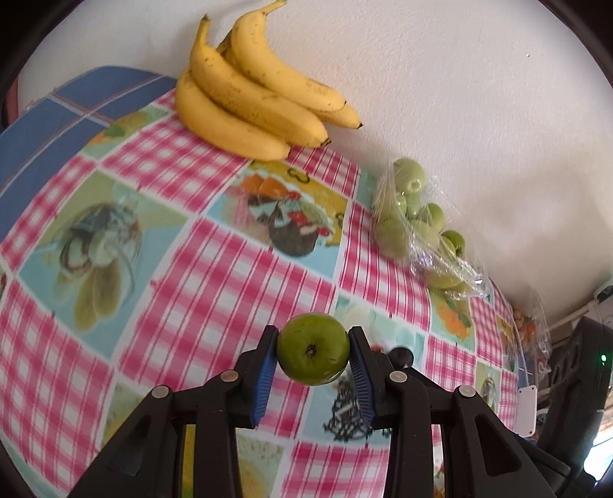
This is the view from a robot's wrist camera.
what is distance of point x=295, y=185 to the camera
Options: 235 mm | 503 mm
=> 235 mm
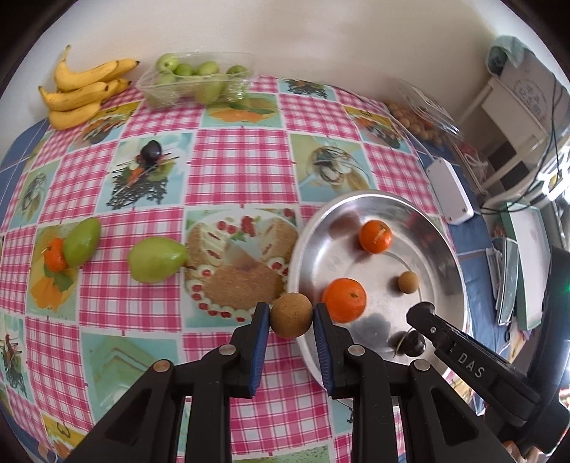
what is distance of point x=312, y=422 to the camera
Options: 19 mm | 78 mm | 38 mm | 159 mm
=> 159 mm
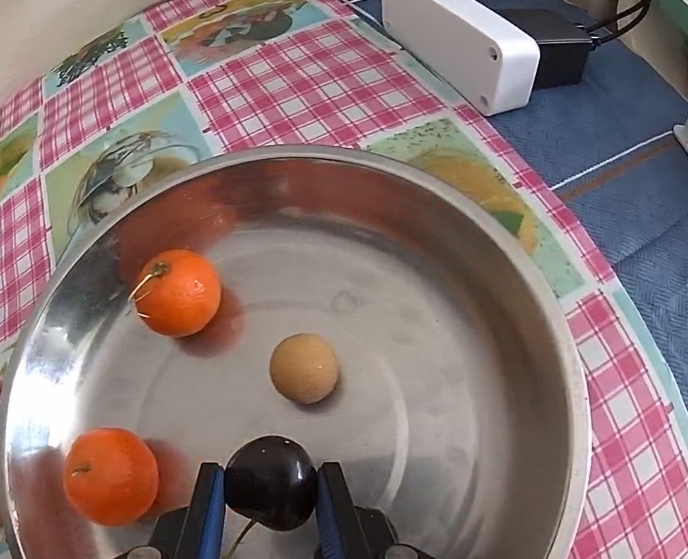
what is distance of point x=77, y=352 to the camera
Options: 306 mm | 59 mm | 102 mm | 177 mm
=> 177 mm
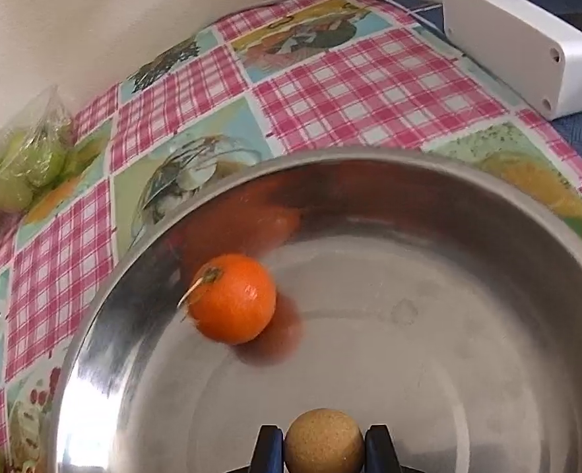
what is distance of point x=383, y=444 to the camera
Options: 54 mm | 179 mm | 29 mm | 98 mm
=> 98 mm
